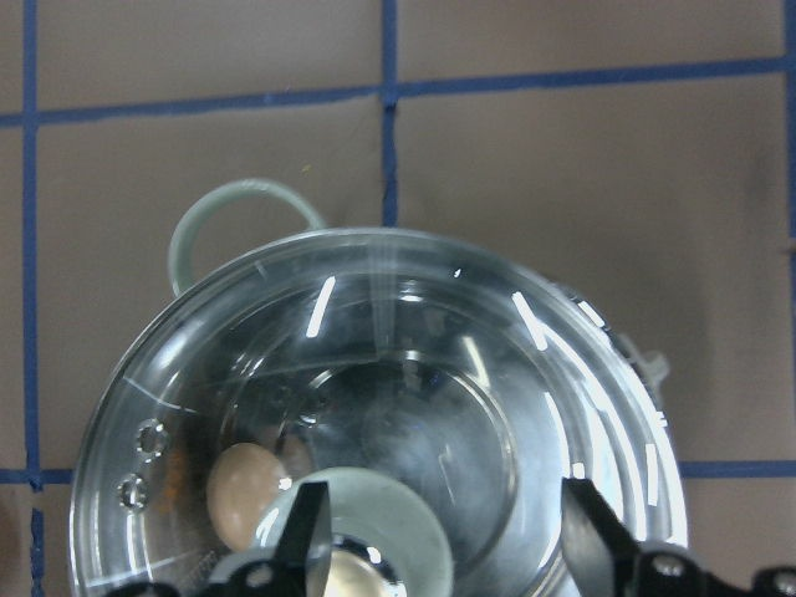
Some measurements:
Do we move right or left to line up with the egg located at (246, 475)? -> left
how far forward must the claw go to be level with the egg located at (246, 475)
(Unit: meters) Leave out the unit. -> 0.127
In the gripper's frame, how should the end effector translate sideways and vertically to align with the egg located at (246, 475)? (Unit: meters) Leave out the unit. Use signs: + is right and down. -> -0.090, 0.042
